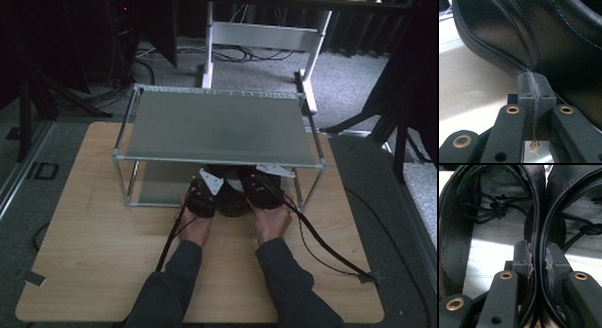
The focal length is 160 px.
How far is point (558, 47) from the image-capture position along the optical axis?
9.9cm

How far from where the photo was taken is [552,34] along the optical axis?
9.7 centimetres

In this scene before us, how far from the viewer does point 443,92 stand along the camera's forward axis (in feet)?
0.66

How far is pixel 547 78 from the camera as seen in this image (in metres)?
0.10

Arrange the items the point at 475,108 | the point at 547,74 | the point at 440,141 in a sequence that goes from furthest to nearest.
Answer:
1. the point at 475,108
2. the point at 440,141
3. the point at 547,74

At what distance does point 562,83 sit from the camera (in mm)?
97

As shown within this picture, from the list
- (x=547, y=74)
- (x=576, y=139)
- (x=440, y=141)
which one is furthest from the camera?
(x=440, y=141)

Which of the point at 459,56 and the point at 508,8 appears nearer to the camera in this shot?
the point at 508,8

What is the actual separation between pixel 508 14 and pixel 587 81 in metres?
0.07

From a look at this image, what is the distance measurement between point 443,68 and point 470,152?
0.21m

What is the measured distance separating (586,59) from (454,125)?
146 millimetres

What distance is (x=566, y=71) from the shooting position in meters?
0.10

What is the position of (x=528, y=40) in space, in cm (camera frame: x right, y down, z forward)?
(0.4, -2.5, 9.4)

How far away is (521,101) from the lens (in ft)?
0.26

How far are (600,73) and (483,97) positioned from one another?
5.33 inches

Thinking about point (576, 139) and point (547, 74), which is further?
point (547, 74)

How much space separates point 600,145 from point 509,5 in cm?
8.2

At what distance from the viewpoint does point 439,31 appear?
31.0 centimetres

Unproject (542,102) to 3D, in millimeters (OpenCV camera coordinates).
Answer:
(11, 10, 76)

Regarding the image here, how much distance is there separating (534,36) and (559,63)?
0.02m

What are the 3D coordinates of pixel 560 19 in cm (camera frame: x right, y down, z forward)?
(2.4, -3.7, 9.1)

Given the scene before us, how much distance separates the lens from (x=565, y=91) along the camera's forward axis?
0.327ft
